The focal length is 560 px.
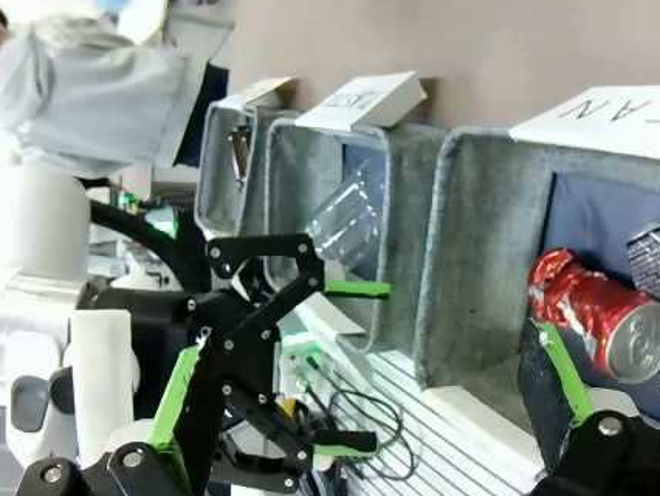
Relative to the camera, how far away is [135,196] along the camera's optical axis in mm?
2104

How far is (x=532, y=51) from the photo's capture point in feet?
1.519

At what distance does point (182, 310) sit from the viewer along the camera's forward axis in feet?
0.998

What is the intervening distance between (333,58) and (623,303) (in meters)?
0.578

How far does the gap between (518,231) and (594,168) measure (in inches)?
3.50

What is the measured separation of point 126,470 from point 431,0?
1.960 feet

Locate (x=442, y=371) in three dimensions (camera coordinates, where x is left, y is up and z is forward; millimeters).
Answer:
(-96, -107, 475)

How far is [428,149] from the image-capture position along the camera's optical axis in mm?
507

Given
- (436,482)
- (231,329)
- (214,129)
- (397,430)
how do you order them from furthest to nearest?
(214,129) > (397,430) > (436,482) > (231,329)

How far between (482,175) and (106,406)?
1.102 ft

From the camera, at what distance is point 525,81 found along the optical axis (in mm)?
473

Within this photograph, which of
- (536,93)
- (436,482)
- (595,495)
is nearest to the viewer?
(595,495)

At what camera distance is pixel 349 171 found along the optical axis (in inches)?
28.14

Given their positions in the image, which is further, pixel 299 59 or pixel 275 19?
pixel 275 19

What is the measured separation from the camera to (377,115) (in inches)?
21.66

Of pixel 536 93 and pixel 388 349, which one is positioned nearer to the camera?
pixel 536 93

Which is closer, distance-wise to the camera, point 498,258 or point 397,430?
point 498,258

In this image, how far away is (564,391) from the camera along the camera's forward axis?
11.4cm

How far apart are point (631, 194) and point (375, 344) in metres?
0.271

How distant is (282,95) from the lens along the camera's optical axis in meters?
0.913

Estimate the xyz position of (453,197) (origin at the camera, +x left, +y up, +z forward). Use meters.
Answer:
(-0.098, 0.039, 0.440)

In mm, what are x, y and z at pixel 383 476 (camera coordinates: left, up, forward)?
(-91, -399, 929)

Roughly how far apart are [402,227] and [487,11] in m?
0.231
